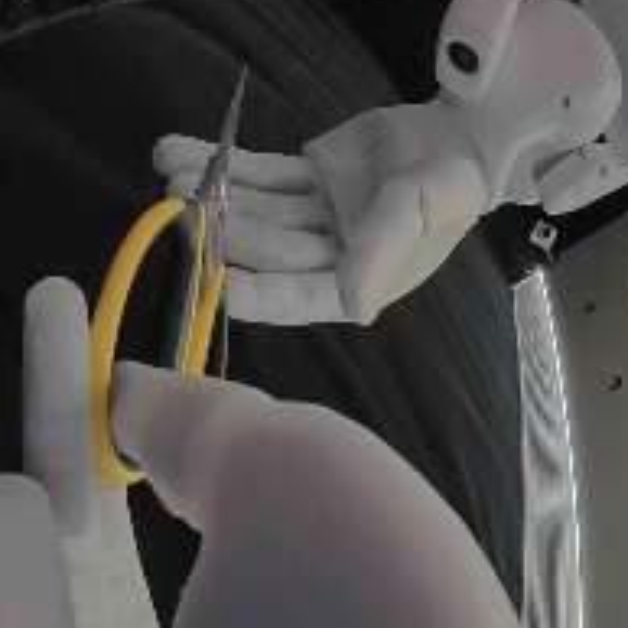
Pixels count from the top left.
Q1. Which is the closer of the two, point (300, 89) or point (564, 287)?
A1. Point (300, 89).

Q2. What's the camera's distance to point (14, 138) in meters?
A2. About 0.63 m.

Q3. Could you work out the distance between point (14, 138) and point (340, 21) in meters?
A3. About 1.98 m.

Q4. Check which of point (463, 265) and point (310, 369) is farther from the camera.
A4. Point (463, 265).

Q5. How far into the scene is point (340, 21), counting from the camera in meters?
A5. About 2.23 m.

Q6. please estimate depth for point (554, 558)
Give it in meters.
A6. About 1.43 m.

